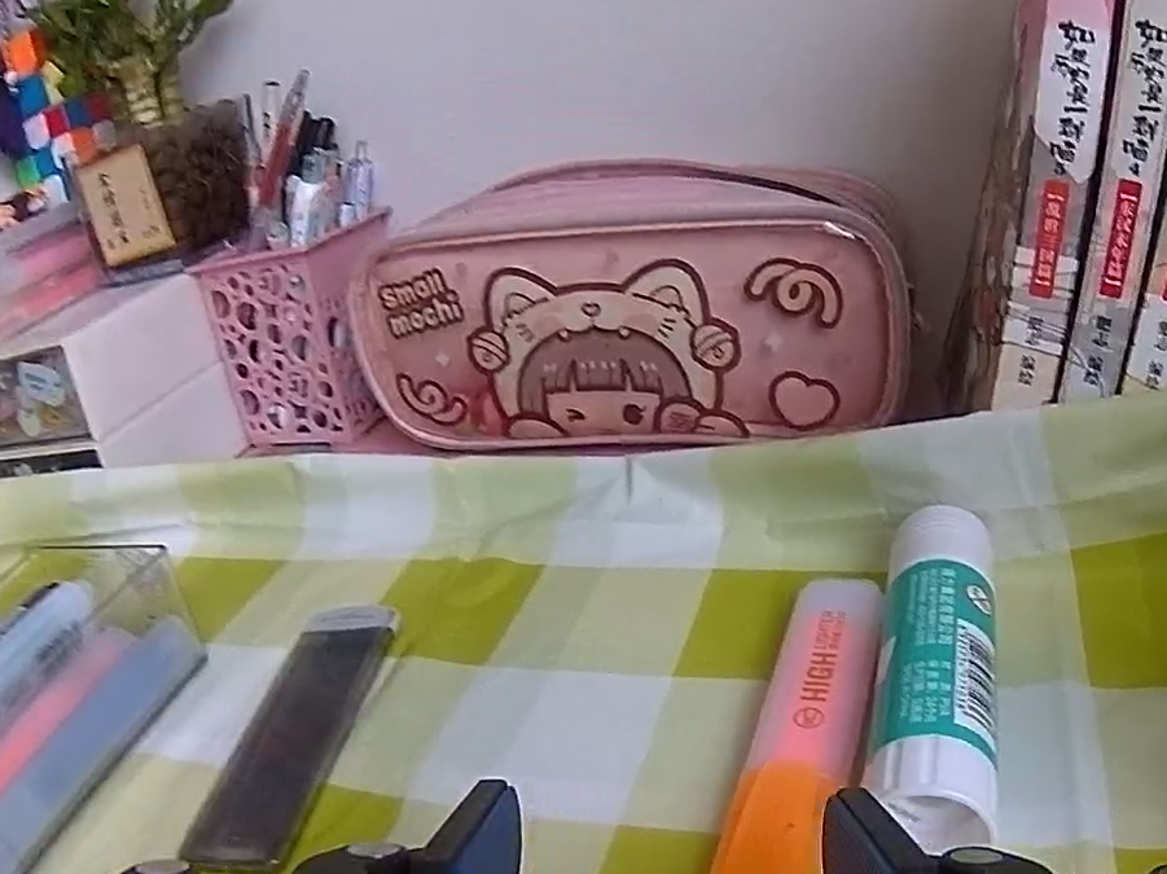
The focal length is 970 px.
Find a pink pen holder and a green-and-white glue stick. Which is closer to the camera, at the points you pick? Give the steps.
Pink pen holder: pixel (286, 345), depth: about 42.2 cm
Green-and-white glue stick: pixel (937, 675), depth: about 20.6 cm
Compare the depths: 20.6 < 42.2
Answer: green-and-white glue stick
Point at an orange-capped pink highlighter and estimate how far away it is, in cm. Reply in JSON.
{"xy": [798, 752], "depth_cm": 21.3}
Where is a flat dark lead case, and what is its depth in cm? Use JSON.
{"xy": [299, 733], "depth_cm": 25.6}
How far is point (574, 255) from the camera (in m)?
0.343
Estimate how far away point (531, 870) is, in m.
0.211
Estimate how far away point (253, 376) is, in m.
0.439
